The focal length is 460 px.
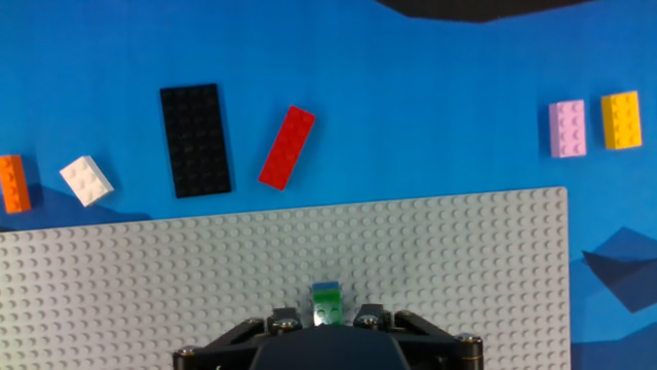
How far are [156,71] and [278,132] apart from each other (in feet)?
0.252

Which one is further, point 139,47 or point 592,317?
point 592,317

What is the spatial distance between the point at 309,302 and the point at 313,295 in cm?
1.9

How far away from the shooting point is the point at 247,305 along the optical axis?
281mm

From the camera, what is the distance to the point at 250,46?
0.877 ft

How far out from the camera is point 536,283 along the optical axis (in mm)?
286

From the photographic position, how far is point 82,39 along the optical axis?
0.262m

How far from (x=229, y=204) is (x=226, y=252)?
0.029 metres

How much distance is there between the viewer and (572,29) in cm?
27.5

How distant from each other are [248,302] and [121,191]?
0.099 m

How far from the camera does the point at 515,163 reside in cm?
28.2

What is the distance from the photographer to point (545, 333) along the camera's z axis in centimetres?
29.2

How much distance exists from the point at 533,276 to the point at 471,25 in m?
0.157

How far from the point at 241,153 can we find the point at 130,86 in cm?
7.3

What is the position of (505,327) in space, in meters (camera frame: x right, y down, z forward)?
(0.107, 0.084, 0.288)

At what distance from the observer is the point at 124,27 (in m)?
0.263

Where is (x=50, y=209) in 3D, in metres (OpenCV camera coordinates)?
(-0.164, 0.010, 0.270)

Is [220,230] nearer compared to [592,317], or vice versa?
[220,230]

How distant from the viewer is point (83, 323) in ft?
0.906

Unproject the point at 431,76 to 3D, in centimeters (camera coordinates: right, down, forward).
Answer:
(5.8, -6.8, 27.4)

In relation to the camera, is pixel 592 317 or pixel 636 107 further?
pixel 592 317
